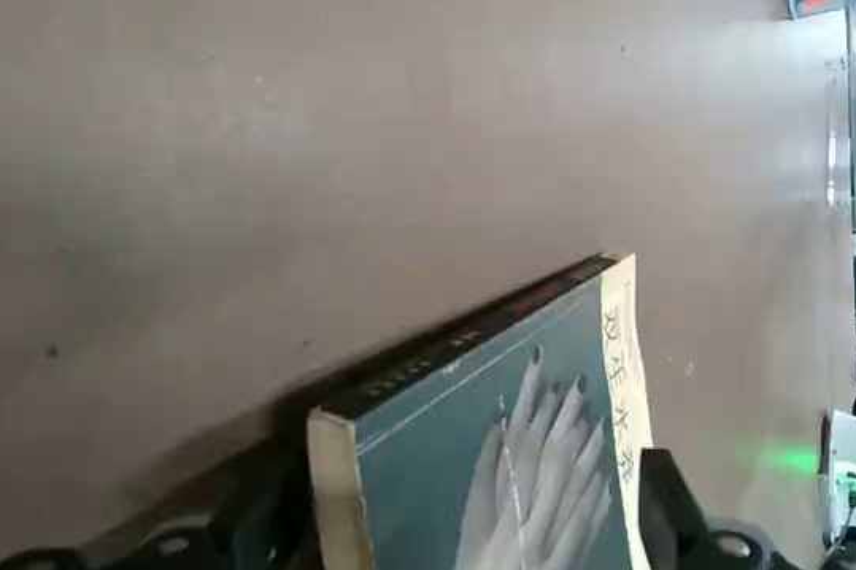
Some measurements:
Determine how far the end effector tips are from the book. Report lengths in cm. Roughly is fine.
2 centimeters

